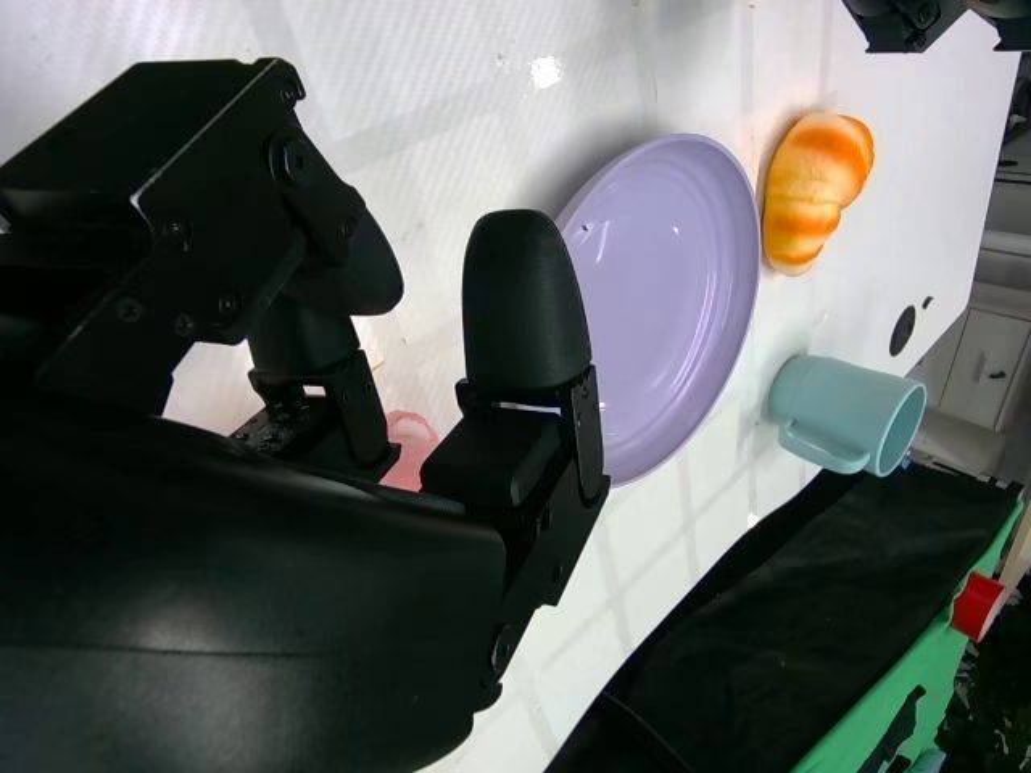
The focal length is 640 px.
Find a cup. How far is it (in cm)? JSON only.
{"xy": [846, 417], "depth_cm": 47.3}
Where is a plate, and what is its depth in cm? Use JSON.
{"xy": [661, 232], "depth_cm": 35.3}
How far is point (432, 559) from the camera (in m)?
0.080
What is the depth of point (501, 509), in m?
0.111
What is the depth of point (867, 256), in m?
0.557
